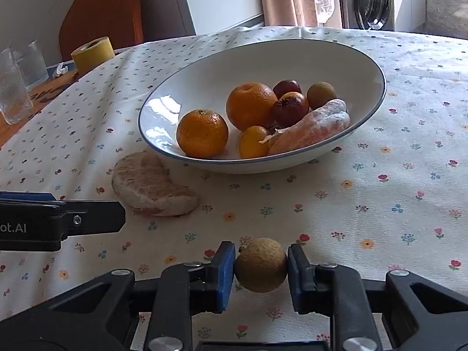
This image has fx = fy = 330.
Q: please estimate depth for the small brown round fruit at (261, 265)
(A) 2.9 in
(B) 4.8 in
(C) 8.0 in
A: (B) 4.8 in
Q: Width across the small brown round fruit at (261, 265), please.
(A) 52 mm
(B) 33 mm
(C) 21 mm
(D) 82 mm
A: (C) 21 mm
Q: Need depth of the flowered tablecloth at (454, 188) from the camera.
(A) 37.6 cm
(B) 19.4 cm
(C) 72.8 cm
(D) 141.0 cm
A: (B) 19.4 cm
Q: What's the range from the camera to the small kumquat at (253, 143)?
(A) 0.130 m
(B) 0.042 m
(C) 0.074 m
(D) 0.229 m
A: (D) 0.229 m
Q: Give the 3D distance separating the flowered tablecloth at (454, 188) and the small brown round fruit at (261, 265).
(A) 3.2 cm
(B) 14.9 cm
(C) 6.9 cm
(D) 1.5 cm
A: (B) 14.9 cm
